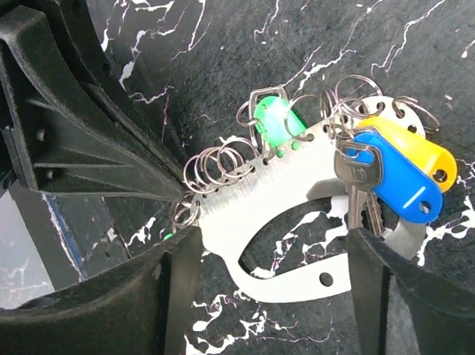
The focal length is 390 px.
After releasing the yellow tag near (x=428, y=156), which way in the camera image should the wrist move to get to the green-tagged key near (x=271, y=109), right or left? Answer in JSON. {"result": "left"}
If the yellow tag near (x=428, y=156) should be pushed away from the green-tagged key near (x=271, y=109), do the fingers go on its left or right side in the camera image? Answer in JSON. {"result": "left"}
